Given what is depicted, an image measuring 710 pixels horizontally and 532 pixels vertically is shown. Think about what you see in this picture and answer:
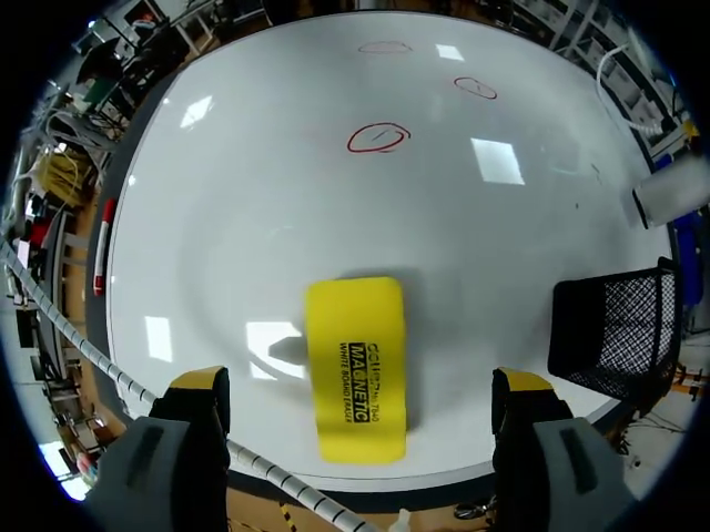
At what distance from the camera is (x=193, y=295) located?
0.149 meters

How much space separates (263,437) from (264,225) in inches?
6.23

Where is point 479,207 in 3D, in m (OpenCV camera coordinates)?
(0.082, -0.044, 0.142)

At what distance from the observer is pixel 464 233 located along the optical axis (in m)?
0.141

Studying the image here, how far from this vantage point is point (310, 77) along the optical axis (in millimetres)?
170

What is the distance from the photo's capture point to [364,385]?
0.107 m

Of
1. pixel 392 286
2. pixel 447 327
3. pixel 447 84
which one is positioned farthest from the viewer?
pixel 447 84

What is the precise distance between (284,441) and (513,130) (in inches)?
12.47

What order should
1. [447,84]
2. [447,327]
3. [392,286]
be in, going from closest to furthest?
[392,286] → [447,327] → [447,84]

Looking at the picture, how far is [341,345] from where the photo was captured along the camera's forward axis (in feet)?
0.363

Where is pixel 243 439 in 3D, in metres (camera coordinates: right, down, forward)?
(-0.093, 0.134, 0.133)

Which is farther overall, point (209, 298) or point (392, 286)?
point (209, 298)

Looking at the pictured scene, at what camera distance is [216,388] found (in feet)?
0.220

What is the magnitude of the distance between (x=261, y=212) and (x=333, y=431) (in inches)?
5.84

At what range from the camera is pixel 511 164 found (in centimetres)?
14.4

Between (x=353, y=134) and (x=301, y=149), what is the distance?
41 mm

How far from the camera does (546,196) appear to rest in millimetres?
139

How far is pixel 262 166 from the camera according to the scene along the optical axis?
158 millimetres

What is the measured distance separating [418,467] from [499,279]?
0.147 meters

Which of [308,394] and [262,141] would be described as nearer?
[308,394]

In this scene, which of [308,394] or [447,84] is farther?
[447,84]

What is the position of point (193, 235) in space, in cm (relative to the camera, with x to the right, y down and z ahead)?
(-13.7, -2.9, 15.5)

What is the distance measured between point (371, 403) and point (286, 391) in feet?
0.210
